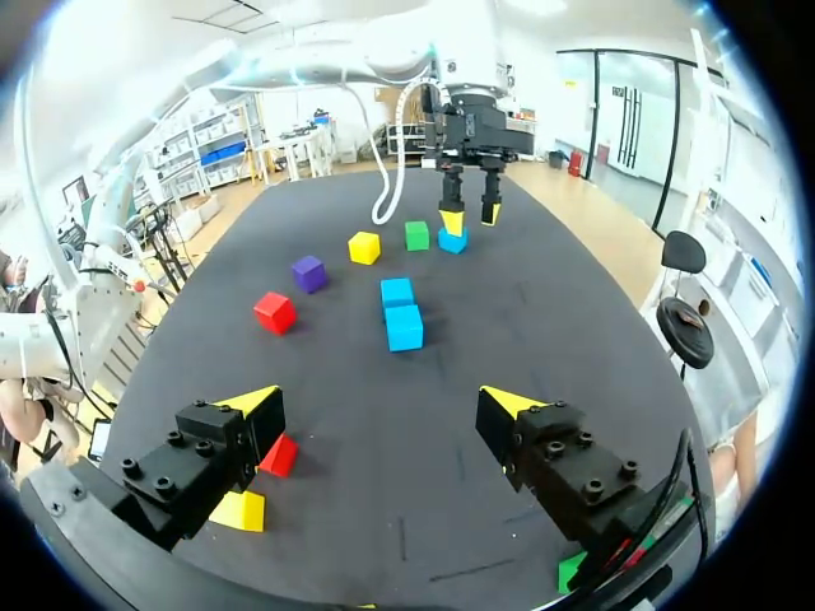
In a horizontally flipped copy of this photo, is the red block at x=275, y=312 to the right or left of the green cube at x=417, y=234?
right

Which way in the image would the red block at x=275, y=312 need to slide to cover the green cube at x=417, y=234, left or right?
right

